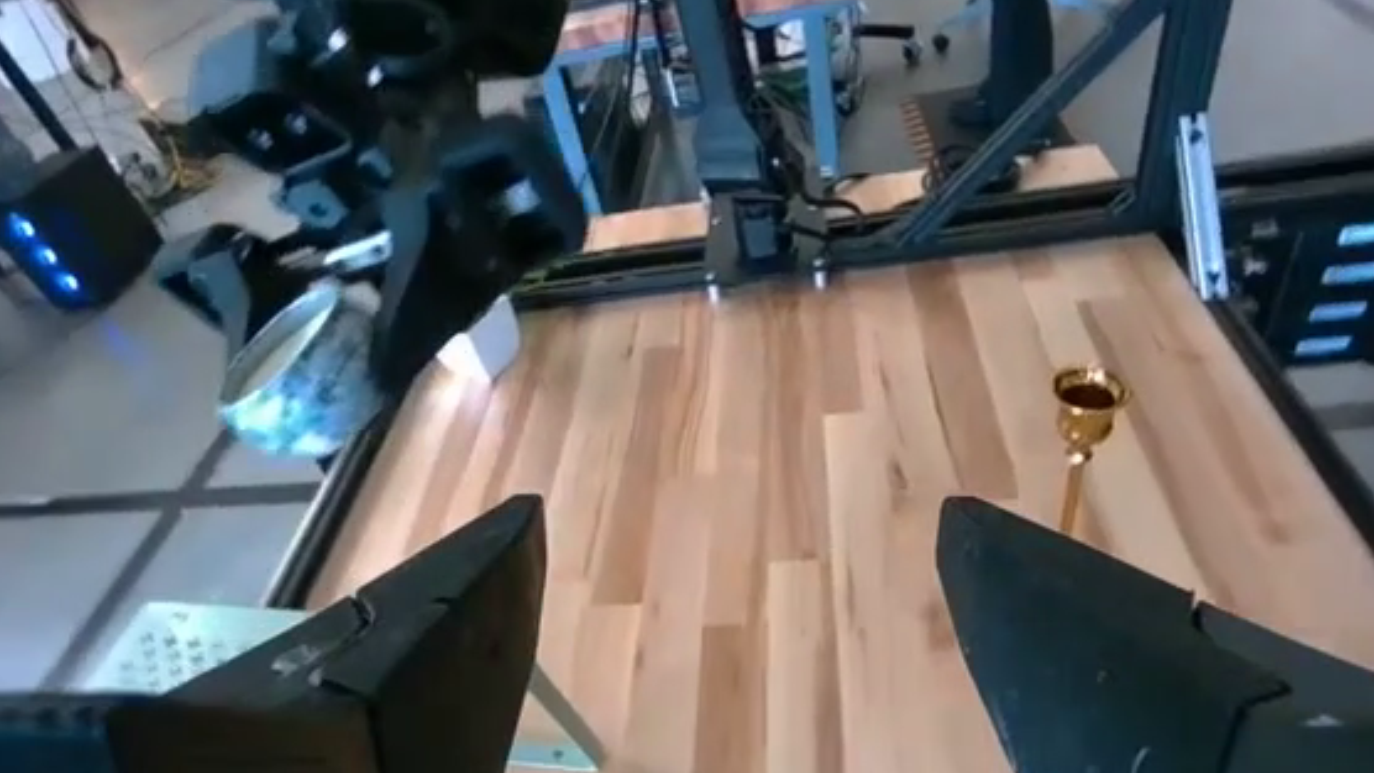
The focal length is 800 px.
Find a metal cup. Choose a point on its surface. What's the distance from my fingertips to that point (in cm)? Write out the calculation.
Where the fingertips would meet: pixel (741, 547), depth ≈ 11.0 cm
Metal cup: pixel (302, 398), depth ≈ 26.3 cm
Ahead = object depth - fingertip depth = 26.3 - 11.0 = 15.3 cm
Right of the fingertips ≈ -13.0 cm
Down from the fingertips ≈ -2.2 cm
Distance = √(ahead² + right² + down²) = √(15.3² + (-13.0)² + (-2.2)²) = 20.2 cm
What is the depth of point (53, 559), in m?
2.023
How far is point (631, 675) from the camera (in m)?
0.523
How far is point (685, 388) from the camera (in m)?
0.729
